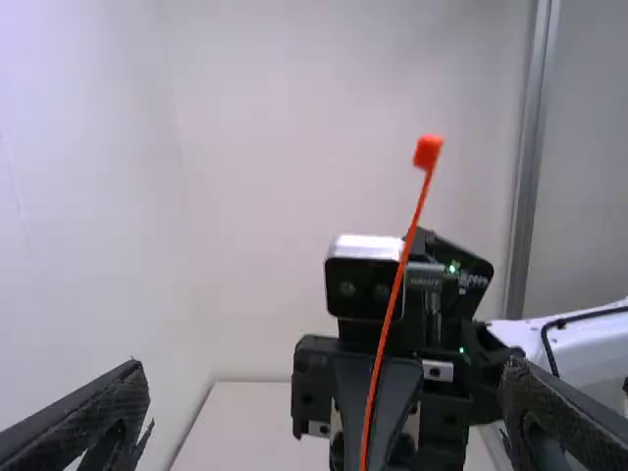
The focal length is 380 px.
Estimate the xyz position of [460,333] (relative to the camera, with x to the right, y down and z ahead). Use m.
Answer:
(0.100, 0.068, 0.277)

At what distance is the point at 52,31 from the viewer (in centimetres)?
54.2

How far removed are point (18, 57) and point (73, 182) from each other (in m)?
0.171

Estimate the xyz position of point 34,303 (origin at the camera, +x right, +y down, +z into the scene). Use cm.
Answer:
(-37.8, 8.5, 49.9)

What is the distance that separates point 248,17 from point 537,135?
67.8cm

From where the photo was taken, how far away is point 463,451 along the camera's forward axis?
20.5 cm

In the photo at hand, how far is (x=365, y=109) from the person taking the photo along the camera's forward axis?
859 mm

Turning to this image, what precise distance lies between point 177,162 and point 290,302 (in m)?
0.449

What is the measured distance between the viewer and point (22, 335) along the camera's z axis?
47.8 centimetres

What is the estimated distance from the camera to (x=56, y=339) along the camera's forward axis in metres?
0.533

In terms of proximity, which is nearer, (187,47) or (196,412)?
(187,47)

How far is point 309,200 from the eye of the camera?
36.47 inches

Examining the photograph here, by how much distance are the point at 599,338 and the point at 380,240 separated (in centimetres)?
25.5

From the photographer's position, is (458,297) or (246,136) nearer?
(458,297)

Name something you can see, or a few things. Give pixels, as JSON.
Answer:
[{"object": "tie", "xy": [392, 295]}]

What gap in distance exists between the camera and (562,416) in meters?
0.070

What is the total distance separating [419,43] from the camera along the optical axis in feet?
2.667

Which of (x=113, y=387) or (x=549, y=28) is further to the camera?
(x=549, y=28)
